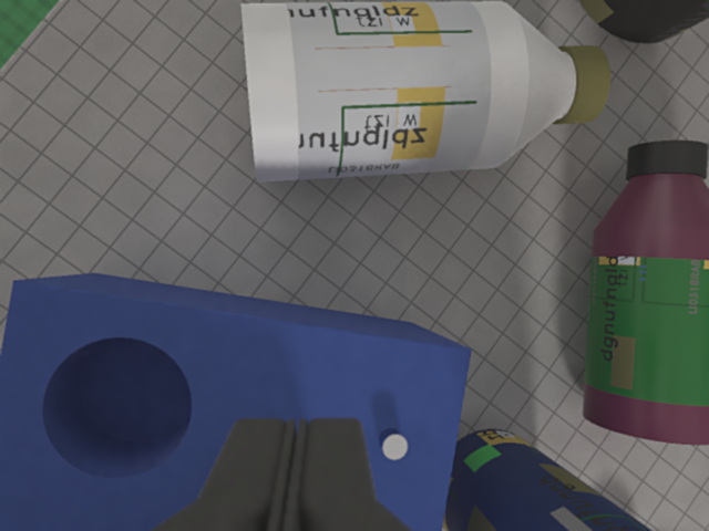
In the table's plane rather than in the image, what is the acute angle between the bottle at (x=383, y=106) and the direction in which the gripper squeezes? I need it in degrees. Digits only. 4
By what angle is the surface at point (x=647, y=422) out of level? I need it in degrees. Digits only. 39
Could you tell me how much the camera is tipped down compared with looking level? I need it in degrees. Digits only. 81
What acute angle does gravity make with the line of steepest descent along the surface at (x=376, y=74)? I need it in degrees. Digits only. 85
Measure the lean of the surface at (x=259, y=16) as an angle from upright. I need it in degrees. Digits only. 51
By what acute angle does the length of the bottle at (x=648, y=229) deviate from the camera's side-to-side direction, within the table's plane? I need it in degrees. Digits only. 87
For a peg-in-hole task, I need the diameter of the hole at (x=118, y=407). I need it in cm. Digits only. 4
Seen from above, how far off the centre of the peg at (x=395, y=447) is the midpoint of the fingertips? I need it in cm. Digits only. 4
